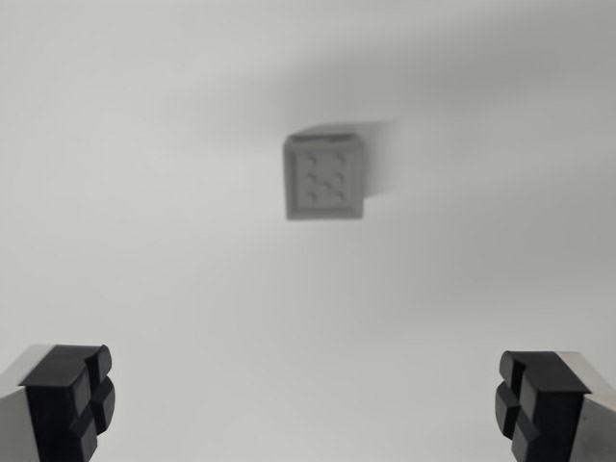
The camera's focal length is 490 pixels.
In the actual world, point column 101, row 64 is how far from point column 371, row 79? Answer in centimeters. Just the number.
20.1
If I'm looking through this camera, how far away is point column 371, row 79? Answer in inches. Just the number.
14.3
